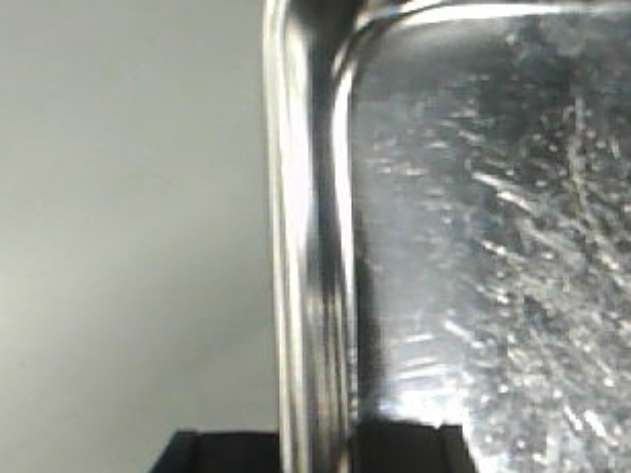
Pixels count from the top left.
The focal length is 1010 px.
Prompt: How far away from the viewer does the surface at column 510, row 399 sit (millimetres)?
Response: Approx. 135 mm.

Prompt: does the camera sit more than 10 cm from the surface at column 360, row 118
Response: Yep.

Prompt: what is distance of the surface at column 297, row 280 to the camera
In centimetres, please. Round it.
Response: Approx. 13 cm.

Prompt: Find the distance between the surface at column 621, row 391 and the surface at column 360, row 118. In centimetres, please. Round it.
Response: Approx. 5 cm.

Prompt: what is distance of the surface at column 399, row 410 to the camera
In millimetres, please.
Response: Approx. 138 mm.

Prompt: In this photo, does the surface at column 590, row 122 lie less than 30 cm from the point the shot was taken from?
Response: Yep.

